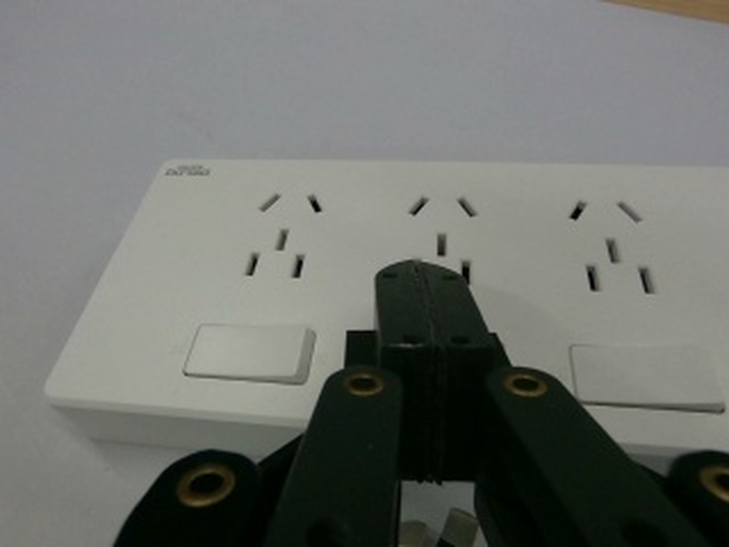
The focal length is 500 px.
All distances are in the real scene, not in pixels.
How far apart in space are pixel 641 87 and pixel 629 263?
0.124 meters

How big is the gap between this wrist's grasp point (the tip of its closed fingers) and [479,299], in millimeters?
19

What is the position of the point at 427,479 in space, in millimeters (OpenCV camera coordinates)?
(10, 34, 82)

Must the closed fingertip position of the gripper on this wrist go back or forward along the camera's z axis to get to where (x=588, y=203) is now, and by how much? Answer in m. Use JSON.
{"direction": "forward", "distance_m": 0.024}

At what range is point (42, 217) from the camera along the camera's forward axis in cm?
19.0

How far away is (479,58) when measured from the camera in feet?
0.760

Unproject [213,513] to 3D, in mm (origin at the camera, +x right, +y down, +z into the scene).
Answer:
(-16, 26, 53)

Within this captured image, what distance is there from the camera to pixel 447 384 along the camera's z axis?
0.078 metres

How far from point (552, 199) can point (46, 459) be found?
154 millimetres

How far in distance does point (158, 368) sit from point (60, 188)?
0.125 meters

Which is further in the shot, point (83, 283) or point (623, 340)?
point (83, 283)

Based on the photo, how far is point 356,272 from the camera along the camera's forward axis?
129mm

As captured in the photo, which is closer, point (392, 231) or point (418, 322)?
point (418, 322)

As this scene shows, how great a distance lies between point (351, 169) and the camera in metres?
0.153

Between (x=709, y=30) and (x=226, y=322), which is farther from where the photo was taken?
(x=709, y=30)

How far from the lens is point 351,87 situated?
22.6 centimetres

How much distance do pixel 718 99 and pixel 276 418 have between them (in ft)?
0.699

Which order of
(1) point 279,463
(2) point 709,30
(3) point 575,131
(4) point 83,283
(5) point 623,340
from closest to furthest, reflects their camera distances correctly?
(1) point 279,463 → (5) point 623,340 → (4) point 83,283 → (3) point 575,131 → (2) point 709,30

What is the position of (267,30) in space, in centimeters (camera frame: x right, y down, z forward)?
(-5.2, -13.1, 26.6)

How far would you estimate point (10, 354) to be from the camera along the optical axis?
15.3 centimetres

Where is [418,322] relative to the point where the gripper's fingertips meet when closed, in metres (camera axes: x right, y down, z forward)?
(-0.002, 0.002, -0.030)

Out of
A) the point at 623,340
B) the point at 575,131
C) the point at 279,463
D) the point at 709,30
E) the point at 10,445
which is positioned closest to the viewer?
the point at 279,463

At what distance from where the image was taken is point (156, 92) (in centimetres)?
23.8

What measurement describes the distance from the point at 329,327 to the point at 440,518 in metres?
0.048

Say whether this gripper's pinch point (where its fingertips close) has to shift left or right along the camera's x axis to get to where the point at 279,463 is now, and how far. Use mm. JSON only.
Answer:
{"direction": "left", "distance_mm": 22}

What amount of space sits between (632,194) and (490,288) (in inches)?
2.08

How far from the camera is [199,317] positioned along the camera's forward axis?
4.93 inches
